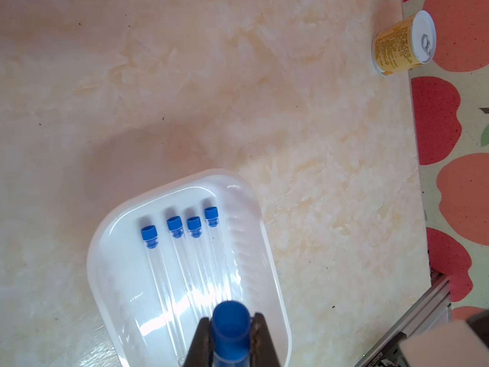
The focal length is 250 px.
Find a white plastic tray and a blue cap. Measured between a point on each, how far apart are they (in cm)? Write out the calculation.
White plastic tray: pixel (120, 278), depth ≈ 25.6 cm
Blue cap: pixel (231, 321), depth ≈ 8.8 cm
Gap across the image ≈ 11.7 cm
Depth gap = 25.6 - 8.8 = 16.8 cm
Straight-line distance = sqrt(gap across the image^2 + depth gap^2) = sqrt(11.7^2 + 16.8^2) = 20.5 cm
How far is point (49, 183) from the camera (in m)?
0.23
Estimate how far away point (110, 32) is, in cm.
24.5
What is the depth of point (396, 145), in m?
0.48
